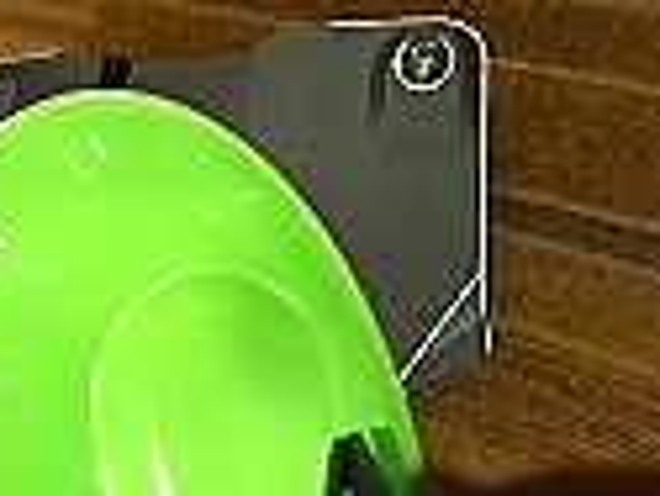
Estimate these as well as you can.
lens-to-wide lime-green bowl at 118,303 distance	180 millimetres
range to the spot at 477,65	425 millimetres
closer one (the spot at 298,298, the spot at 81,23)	the spot at 298,298
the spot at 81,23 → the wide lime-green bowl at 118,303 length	919 millimetres
